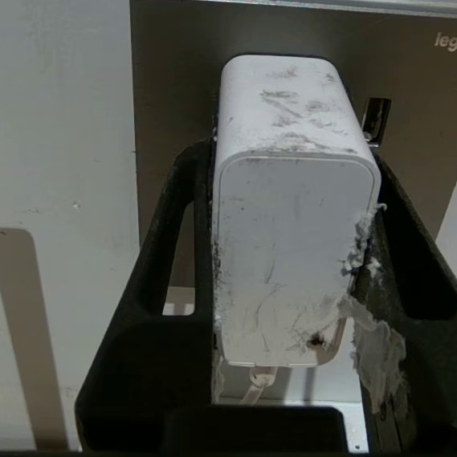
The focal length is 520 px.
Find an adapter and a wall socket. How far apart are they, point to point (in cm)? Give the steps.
Adapter: pixel (291, 207), depth ≈ 9.3 cm
Wall socket: pixel (424, 95), depth ≈ 12.6 cm
Offset in the image plane ≈ 4.4 cm
Depth offset = 12.6 - 9.3 = 3.3 cm
Total distance = √(offset in the image plane² + depth offset²) = √(4.4² + 3.3²) = 5.5 cm
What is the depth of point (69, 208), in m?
0.16
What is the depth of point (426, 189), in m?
0.14
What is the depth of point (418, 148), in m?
0.13
